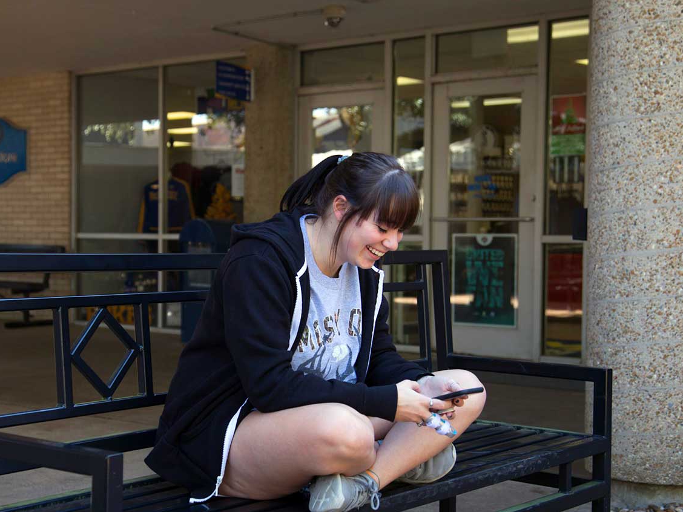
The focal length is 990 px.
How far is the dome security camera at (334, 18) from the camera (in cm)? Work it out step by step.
Opposite edges: (322, 13), (346, 13)
Physical size ≈ 21.2 cm
Size in pixels = 346 - 322 = 24 px
Distance from the camera = focal length × physical size / size in pixels = 990 × 21.2 / 24 = 874.5 cm
